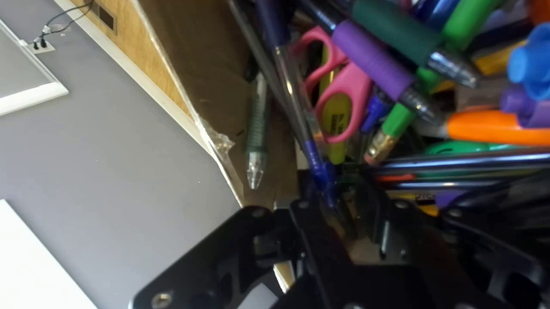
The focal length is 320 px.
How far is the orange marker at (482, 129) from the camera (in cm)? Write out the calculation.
Physical size ≈ 1.2 cm
Opposite edges: (481, 142), (484, 110)
Apparent size = √((484 - 481)² + (142 - 110)²) = 32 px
Depth = focal length × physical size / apparent size = 320 × 1.2 / 32 = 12.0 cm
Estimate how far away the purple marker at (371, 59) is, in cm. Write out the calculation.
Physical size ≈ 1.1 cm
Opposite edges: (362, 69), (382, 48)
Apparent size = √((382 - 362)² + (69 - 48)²) = 29 px
Depth = focal length × physical size / apparent size = 320 × 1.1 / 29 = 12.1 cm
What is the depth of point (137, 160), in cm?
168.4
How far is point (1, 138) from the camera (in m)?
1.489
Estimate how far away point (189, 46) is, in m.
0.141
